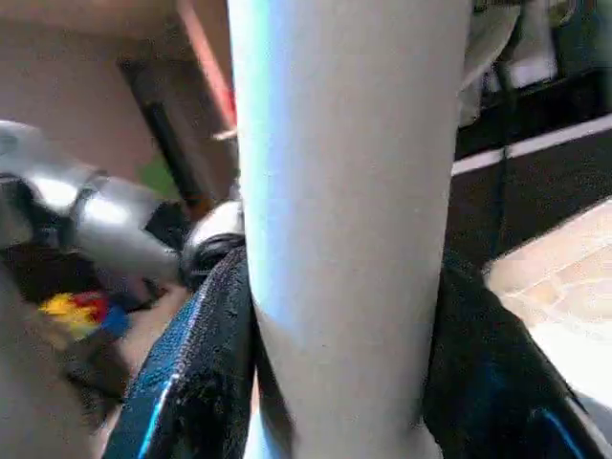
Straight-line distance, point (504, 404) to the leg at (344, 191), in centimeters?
They're about 4.4 cm apart.
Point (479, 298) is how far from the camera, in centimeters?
It's 7.6 cm away.
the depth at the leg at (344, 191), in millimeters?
Roughly 62 mm.
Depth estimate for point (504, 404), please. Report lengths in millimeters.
It's roughly 62 mm from the lens.
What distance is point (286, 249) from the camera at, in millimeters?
About 68 mm.
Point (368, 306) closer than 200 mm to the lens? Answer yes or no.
yes
